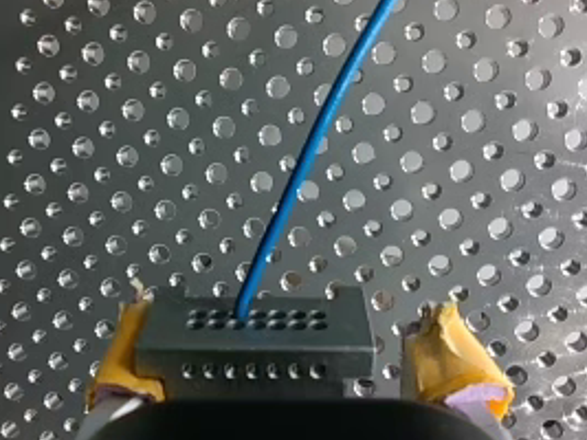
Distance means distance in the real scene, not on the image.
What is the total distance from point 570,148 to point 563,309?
0.066m

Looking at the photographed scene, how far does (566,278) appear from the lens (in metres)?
0.273

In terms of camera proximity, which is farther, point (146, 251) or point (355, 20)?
point (146, 251)

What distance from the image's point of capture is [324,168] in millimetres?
277

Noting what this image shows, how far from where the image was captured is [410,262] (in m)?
0.279

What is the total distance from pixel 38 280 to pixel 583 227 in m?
0.236

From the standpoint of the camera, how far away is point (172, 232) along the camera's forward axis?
28.9 centimetres

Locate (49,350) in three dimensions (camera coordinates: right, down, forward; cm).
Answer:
(-11.3, 6.1, 30.5)

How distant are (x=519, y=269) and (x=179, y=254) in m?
0.145

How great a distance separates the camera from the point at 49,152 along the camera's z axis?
0.290 meters

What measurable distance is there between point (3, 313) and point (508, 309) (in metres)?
0.226

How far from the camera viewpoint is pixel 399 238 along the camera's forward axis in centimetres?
27.8

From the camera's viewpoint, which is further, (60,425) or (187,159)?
(60,425)

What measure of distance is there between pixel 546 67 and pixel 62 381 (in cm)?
25.1

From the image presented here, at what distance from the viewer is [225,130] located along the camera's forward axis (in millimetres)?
280

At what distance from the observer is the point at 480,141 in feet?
0.880

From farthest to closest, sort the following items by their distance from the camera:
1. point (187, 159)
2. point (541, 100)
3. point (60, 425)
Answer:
point (60, 425), point (187, 159), point (541, 100)

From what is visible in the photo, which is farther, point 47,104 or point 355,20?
point 47,104

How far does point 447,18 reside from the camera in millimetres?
262

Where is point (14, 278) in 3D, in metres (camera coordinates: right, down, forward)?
(-0.128, 0.027, 0.302)

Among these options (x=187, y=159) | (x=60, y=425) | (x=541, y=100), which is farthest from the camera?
(x=60, y=425)

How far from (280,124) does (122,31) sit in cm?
7.7

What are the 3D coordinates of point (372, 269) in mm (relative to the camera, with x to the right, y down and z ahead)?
(34, 21, 282)
